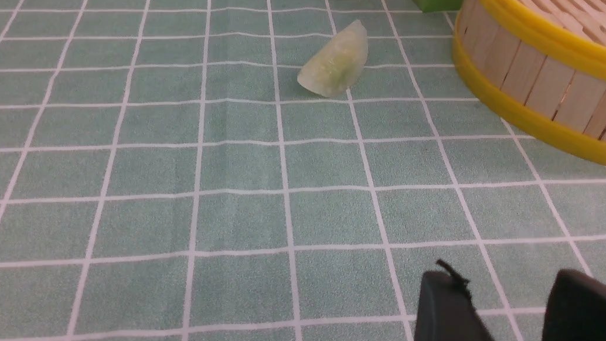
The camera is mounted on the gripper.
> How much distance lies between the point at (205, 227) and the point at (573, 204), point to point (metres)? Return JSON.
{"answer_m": 0.191}
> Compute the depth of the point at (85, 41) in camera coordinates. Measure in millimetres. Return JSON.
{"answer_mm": 373}
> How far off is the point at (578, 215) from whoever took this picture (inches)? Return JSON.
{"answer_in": 10.8}
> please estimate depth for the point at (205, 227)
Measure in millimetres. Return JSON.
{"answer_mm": 257}
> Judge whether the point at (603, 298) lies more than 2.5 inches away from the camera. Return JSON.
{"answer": true}
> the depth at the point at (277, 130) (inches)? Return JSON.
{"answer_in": 12.3}
